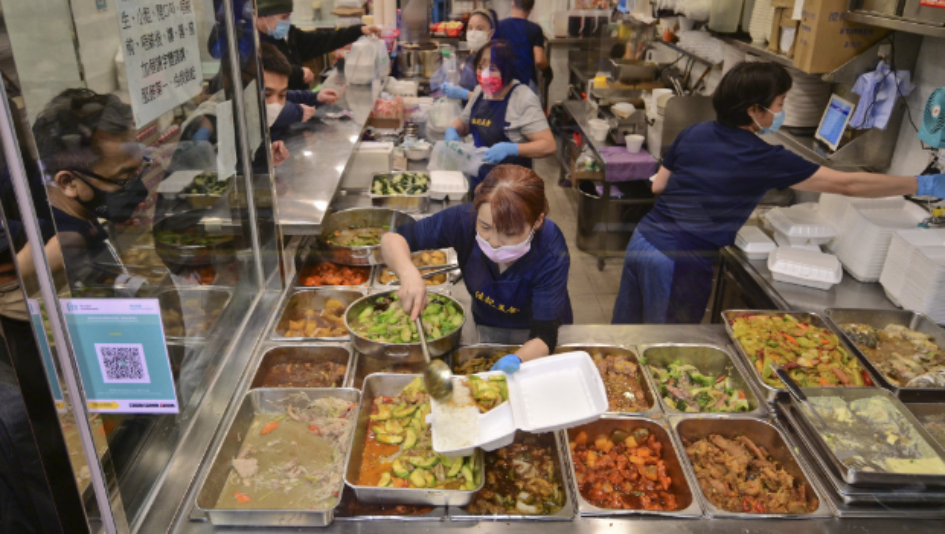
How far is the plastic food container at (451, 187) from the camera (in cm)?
415.2
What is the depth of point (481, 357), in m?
2.525
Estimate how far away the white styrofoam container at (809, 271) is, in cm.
337.1
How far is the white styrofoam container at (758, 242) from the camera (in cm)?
371.5
